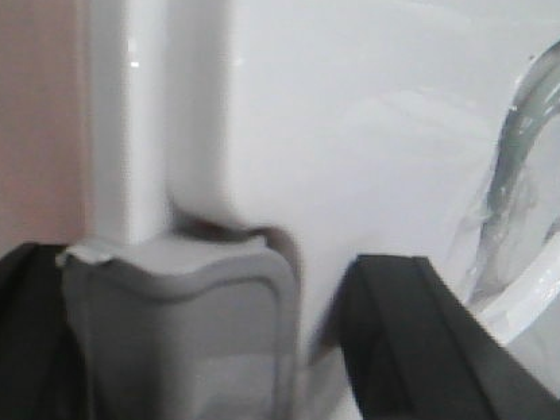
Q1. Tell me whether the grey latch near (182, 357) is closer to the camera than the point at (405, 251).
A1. Yes.

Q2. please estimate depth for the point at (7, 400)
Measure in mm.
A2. 76 mm.

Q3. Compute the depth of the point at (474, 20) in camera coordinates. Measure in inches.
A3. 5.0 in.

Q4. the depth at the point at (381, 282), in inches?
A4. 4.2 in.

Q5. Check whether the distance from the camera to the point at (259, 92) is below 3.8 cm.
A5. No.

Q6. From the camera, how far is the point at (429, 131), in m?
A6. 0.132 m.

